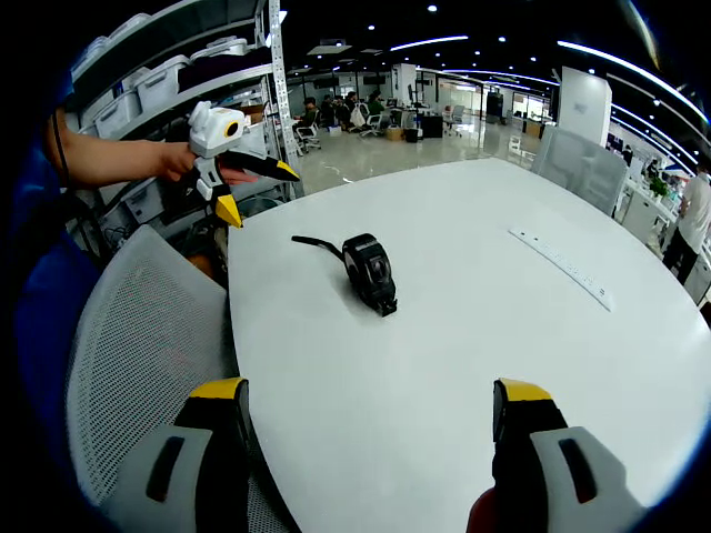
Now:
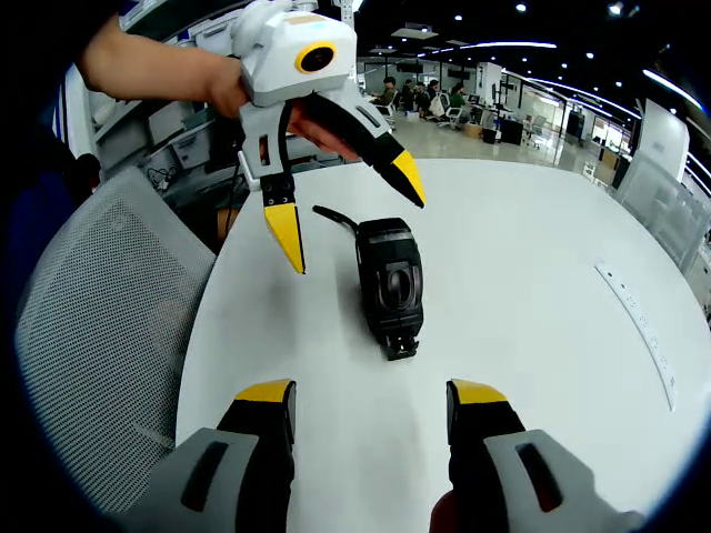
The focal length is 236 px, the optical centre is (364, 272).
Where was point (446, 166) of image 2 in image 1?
[380, 183]
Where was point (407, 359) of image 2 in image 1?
[393, 313]
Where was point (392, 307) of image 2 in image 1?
[377, 282]
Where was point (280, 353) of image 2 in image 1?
[314, 334]
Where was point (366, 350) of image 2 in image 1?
[366, 314]
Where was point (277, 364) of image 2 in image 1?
[315, 341]
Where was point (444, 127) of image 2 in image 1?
[367, 135]
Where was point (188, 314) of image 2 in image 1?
[222, 337]
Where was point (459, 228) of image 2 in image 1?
[401, 230]
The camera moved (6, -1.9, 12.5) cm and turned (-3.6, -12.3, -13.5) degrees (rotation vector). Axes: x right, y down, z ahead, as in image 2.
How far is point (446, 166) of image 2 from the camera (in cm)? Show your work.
Match in image 1: (380, 183)
Lens distortion: too large to triangulate
Depth by eye ≈ 50.0 cm
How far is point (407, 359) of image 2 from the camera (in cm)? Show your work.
Match in image 1: (393, 313)
Lens distortion: small
Corrected for the turn = (393, 313) rotated by (3.6, 12.3, 13.5) degrees = (436, 311)
Parallax in y = 311 - 359 = -48 px
Pixels from centre = 311 - 272 = 39 px
Depth = (focal length * move down - pixels from centre * move ahead) / parallax = (236 * (-1.9) - 39 * 12.5) / (-48) = (-448.4 - 487.5) / (-48) = -935.9 / (-48) = 19.5 cm
